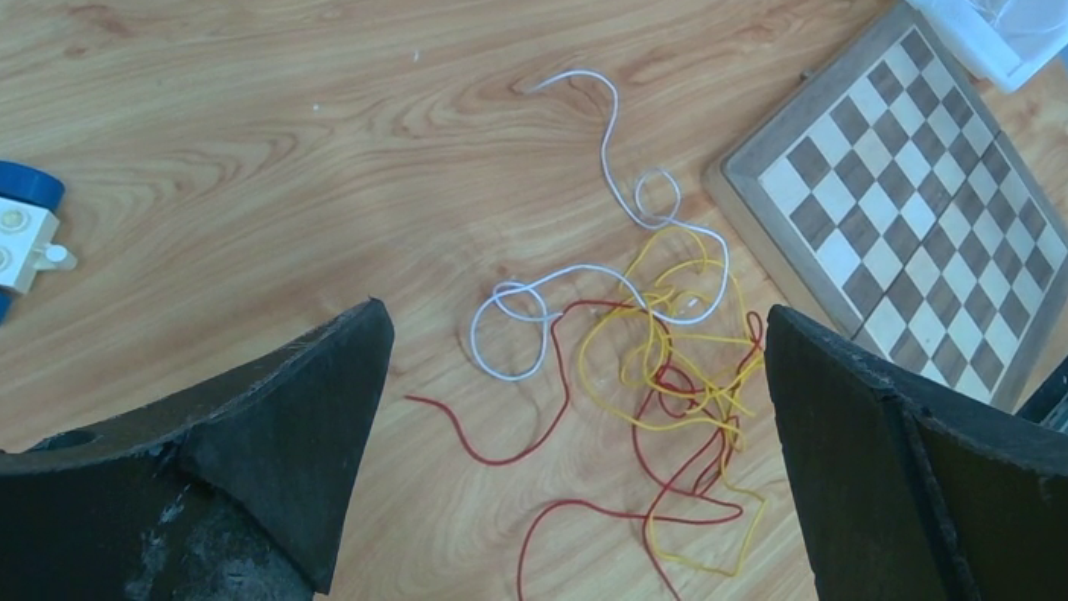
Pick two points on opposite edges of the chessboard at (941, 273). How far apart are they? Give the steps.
Actual size ≈ 28.6 cm
Opposite edges: (802, 89), (1025, 383)
Apparent size = √((1025 − 802)² + (383 − 89)²) = 369 px
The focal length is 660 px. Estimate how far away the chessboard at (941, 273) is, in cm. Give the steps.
Depth = focal length × actual size ÷ apparent size = 660 × 28.6 ÷ 369 = 51.2 cm
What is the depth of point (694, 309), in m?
0.410
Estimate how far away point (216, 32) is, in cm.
32.2
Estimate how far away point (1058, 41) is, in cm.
55.9
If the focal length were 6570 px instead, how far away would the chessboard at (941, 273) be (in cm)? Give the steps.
Depth = focal length × actual size ÷ apparent size = 6570 × 28.6 ÷ 369 = 509.2 cm
